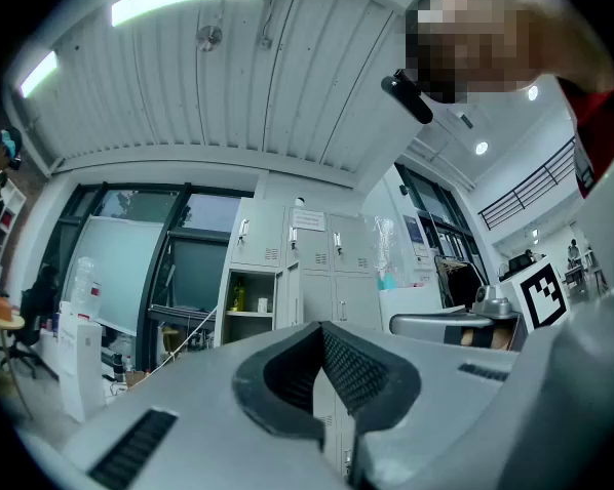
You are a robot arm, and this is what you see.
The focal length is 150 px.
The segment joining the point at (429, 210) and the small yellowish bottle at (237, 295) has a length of 4.34m.
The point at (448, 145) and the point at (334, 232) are 5.19m apart.
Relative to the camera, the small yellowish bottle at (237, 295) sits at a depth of 0.84m.
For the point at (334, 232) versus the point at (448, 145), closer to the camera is the point at (334, 232).
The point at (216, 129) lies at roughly 1.40m from the camera.
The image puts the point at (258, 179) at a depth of 1.77m.
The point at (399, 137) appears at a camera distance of 1.25m.
